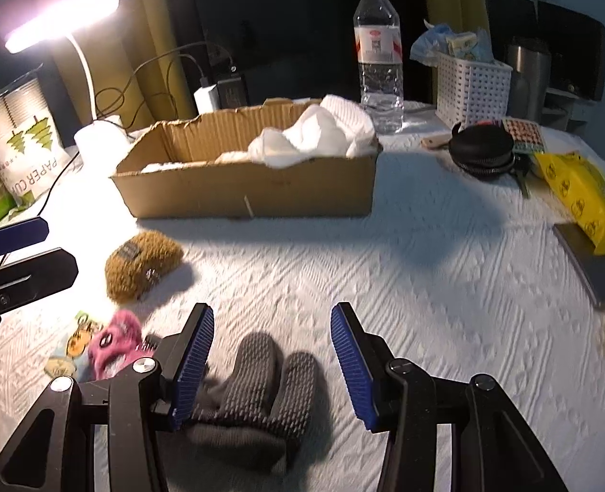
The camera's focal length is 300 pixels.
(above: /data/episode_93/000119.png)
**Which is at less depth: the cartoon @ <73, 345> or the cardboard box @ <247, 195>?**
The cartoon

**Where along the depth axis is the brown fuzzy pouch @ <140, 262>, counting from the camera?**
About 21.2 centimetres

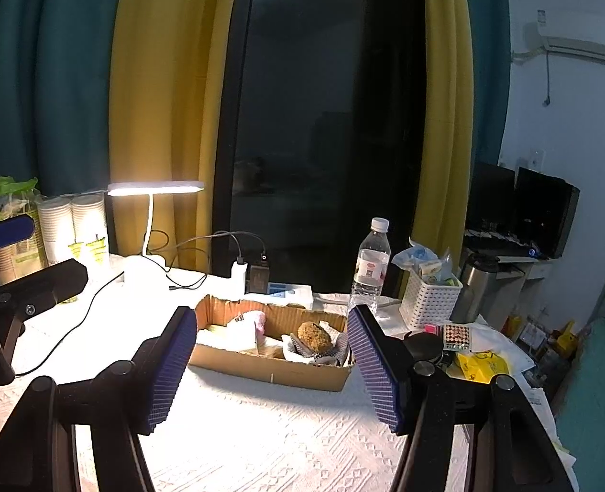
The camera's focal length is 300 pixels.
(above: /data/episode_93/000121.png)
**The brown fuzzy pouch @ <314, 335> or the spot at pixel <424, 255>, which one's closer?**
The brown fuzzy pouch @ <314, 335>

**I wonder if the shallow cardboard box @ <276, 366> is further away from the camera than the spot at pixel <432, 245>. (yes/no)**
No

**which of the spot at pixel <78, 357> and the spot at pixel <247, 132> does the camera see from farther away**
The spot at pixel <247, 132>

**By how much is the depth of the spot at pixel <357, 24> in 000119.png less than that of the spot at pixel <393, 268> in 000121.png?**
91.5 centimetres

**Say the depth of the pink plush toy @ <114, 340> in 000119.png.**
About 14.2 centimetres

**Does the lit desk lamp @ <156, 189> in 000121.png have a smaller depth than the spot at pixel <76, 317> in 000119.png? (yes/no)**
No

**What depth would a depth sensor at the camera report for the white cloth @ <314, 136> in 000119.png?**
About 22.6 centimetres

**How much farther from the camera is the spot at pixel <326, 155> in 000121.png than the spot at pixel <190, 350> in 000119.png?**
91.9 centimetres

